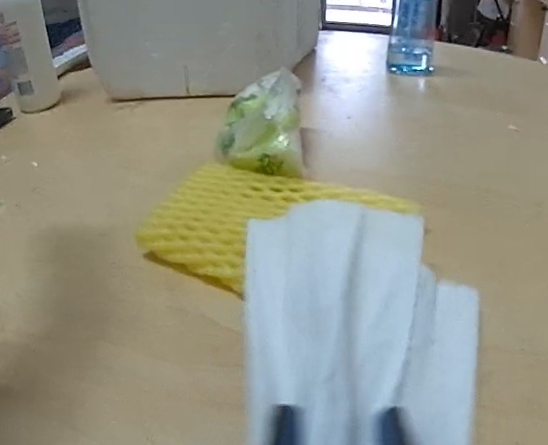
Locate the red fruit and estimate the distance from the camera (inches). not found
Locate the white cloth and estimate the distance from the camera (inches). [345, 307], 5.1 inches
